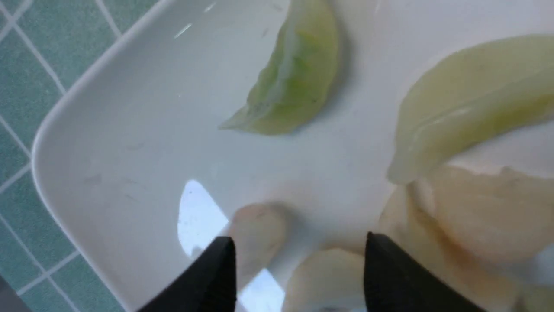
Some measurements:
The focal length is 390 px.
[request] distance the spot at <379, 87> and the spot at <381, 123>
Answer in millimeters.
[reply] The distance separating the spot at <379, 87> and the spot at <381, 123> is roughly 12 mm.
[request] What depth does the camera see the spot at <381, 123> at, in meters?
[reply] From the lens, the spot at <381, 123> is about 0.135 m away.
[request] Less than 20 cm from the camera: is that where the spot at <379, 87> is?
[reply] yes
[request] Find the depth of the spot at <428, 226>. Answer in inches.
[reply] Looking through the camera, the spot at <428, 226> is about 5.5 in away.
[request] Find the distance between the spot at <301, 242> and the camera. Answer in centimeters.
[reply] The distance from the camera to the spot at <301, 242> is 16.1 cm.
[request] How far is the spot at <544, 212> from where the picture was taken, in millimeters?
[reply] From the viewpoint of this photo, the spot at <544, 212> is 121 mm away.
